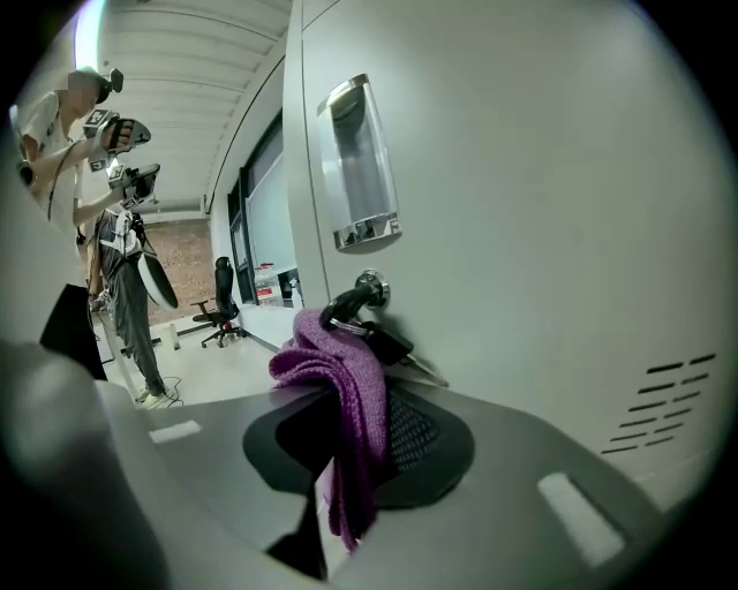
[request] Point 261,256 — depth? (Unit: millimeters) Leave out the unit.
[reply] 2226
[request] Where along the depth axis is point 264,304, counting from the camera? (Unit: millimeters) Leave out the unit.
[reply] 1882
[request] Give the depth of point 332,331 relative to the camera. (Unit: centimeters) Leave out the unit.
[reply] 10.1
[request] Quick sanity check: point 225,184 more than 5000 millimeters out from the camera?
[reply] Nope.
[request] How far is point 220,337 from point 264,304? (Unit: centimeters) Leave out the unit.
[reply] 104.7
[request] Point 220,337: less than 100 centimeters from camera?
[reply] Nope.
